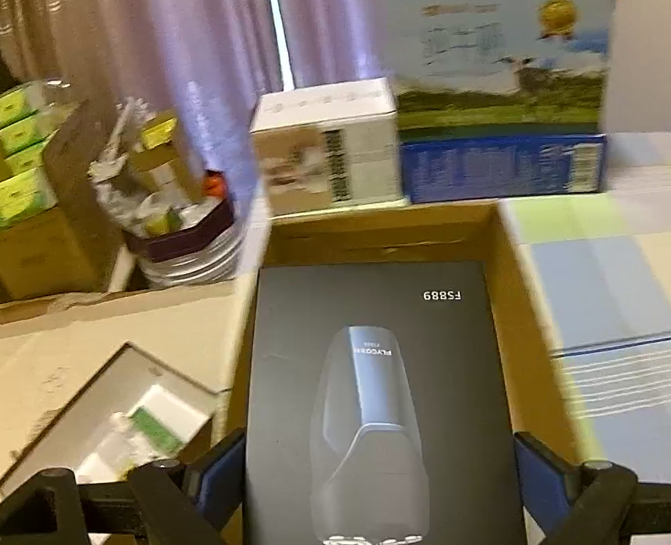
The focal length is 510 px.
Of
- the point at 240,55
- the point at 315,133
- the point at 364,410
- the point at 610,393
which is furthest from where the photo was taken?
the point at 240,55

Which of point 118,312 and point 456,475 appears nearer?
point 456,475

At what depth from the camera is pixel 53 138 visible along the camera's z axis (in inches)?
40.26

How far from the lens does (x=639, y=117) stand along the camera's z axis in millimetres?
940

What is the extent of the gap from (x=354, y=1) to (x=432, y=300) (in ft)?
4.97

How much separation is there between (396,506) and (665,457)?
1.195ft

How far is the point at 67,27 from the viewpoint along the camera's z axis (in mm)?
1426

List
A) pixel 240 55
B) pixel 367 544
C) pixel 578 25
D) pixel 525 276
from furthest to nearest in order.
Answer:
pixel 240 55 → pixel 578 25 → pixel 525 276 → pixel 367 544

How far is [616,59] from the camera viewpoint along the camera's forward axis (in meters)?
0.99

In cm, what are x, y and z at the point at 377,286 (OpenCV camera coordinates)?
(1.4, 0.5, 16.5)

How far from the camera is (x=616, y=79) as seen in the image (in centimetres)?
102.2

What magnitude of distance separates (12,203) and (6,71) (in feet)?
3.18

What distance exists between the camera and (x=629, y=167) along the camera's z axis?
0.69 m

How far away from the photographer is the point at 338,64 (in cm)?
155.2

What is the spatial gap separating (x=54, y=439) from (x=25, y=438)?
0.635ft

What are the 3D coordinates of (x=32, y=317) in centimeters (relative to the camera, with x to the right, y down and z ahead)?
(-73.4, 9.4, 108.4)

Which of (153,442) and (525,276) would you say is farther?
(153,442)

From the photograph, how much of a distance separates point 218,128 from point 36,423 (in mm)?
1158

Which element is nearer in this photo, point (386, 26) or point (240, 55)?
point (386, 26)

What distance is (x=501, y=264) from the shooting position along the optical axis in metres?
0.44

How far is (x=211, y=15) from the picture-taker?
1446 millimetres

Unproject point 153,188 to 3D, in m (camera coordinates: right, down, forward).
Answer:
(-0.429, -0.201, 1.147)

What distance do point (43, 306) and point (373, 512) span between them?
122.0cm
